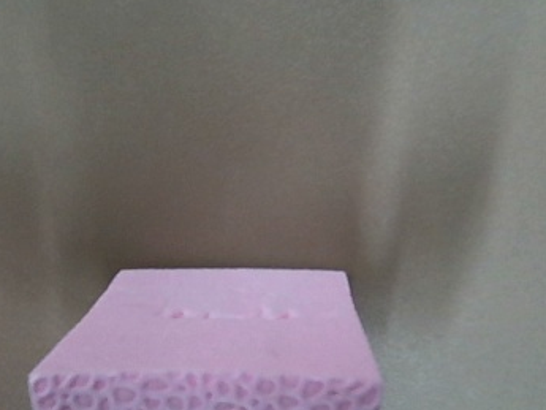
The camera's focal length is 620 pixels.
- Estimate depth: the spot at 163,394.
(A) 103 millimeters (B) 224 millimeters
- A
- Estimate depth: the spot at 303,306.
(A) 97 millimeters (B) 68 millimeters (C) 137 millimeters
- C
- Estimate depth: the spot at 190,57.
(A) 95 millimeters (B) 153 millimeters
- B
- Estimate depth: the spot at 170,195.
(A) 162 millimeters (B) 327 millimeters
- A
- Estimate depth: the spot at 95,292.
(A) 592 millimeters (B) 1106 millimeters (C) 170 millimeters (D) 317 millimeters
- C
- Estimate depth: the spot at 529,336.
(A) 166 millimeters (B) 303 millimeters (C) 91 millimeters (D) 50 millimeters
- A
